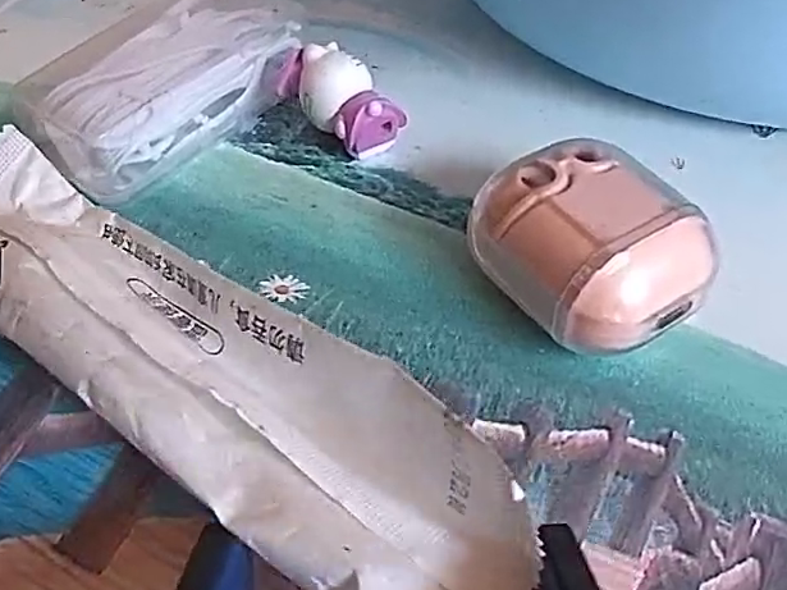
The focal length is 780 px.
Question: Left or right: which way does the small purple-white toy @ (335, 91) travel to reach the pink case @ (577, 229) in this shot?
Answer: right

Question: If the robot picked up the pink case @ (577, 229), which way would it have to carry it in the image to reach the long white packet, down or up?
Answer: down

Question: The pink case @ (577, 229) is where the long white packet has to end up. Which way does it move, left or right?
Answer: right

